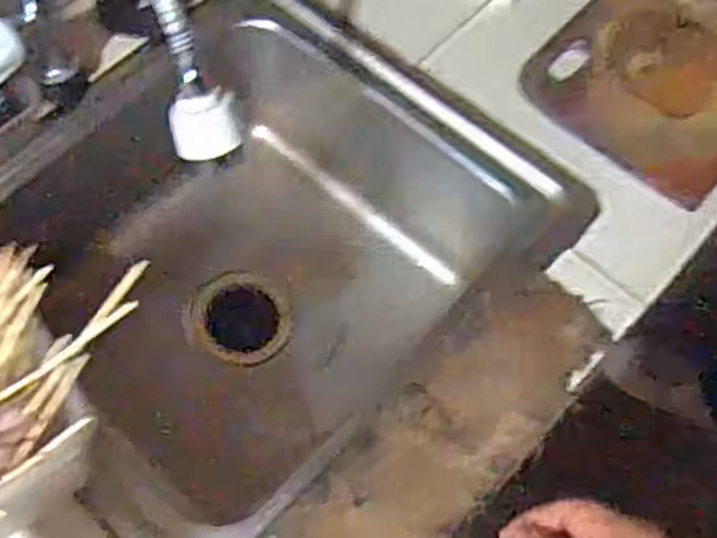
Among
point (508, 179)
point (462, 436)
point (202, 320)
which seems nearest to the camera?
point (462, 436)

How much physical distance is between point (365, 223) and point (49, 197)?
0.33 metres

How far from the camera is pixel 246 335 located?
84.4 cm

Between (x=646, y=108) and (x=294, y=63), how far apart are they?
35.1 cm

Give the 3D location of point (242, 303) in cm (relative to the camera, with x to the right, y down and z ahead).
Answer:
(-12.1, 3.6, 85.4)

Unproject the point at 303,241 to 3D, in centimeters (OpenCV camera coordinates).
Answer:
(-5.9, -3.0, 89.0)

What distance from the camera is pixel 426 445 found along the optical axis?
636 mm

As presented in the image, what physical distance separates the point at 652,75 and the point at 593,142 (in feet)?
0.30

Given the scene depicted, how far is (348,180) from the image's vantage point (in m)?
0.91

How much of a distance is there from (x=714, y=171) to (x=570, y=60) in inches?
6.42

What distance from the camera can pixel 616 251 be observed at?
731 millimetres

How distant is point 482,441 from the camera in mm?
638

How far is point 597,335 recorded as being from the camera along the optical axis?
686 mm

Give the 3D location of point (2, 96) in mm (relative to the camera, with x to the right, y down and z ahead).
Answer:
(-304, -148, 687)

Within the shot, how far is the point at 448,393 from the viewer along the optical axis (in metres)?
0.65

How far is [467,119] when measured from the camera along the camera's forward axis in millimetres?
790

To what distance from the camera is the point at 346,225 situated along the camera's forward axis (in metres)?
0.90

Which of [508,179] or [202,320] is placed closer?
[508,179]

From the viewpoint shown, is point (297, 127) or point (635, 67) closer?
point (635, 67)

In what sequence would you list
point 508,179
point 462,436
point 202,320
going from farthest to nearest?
point 202,320
point 508,179
point 462,436

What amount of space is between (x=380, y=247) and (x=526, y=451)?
12.19 inches

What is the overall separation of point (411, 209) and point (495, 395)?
0.28 m

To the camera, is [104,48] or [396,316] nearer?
[104,48]
